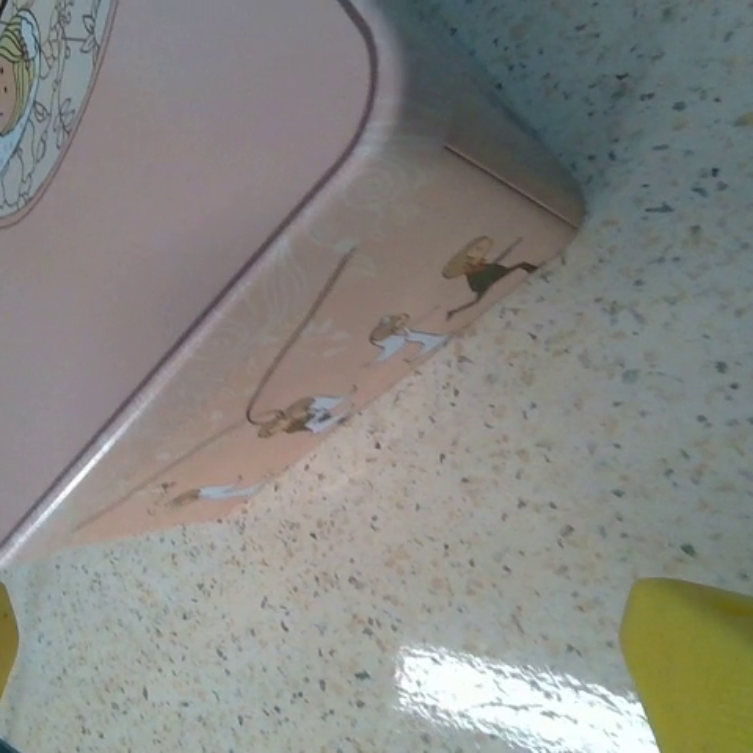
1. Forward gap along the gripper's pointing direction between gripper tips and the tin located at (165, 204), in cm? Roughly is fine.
5 cm
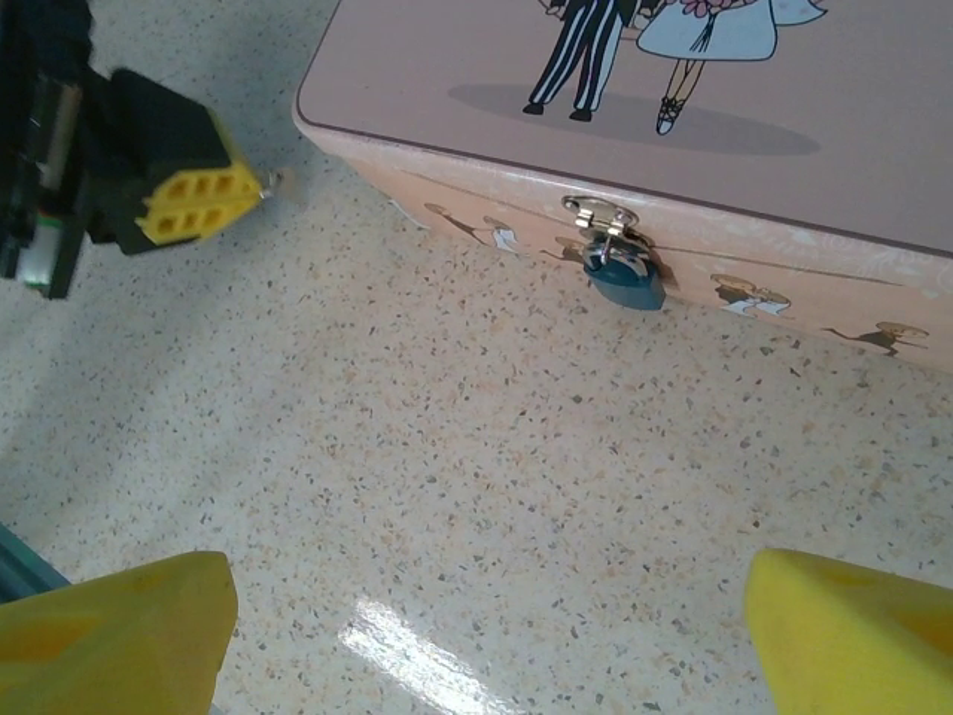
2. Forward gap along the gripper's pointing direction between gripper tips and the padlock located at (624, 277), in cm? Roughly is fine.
12 cm
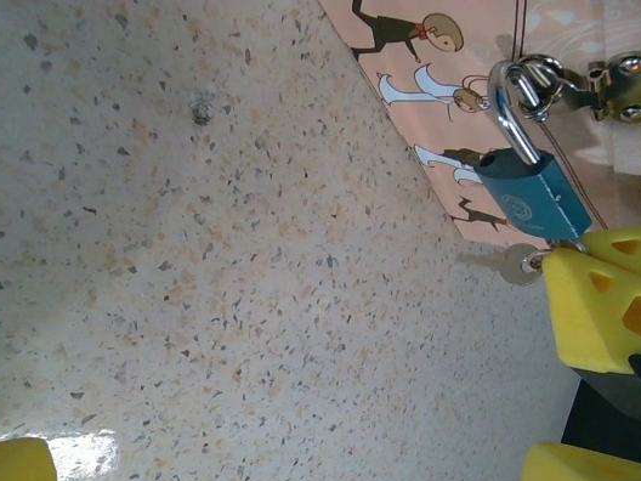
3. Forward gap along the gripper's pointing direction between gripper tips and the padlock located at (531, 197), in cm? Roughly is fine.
5 cm
